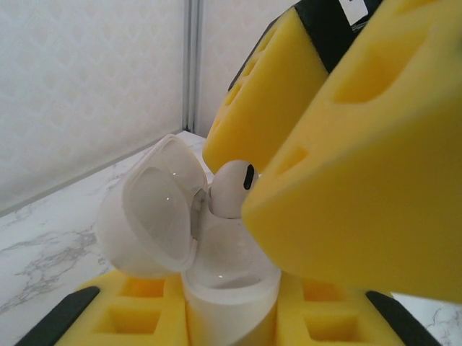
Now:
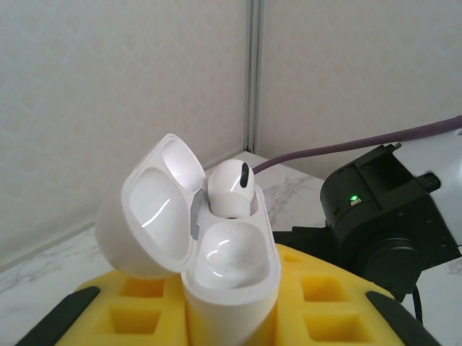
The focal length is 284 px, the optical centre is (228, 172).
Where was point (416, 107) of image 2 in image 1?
hidden
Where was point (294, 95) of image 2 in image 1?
[237, 70]
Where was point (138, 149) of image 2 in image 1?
[52, 125]
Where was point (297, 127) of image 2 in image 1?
hidden
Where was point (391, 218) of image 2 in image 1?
moved
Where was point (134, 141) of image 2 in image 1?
[45, 114]
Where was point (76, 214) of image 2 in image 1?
out of view
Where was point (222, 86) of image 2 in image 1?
[158, 55]
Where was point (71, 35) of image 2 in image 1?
out of view
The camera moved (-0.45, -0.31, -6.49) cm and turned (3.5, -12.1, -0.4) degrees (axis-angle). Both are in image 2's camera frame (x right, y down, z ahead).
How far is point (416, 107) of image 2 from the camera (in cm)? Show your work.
Same point in image 1: hidden, so can't triangulate
Depth by eye ≈ 61.0 cm
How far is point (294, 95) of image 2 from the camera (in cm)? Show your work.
Same point in image 1: (237, 70)
Lens distortion: small
With the camera's turn undone = (237, 70) rotated by (-3.5, 12.1, 0.4) degrees = (298, 87)
Disparity in y = 87 - 95 = -8 px, too small to triangulate
Depth by eye ≈ 79.8 cm
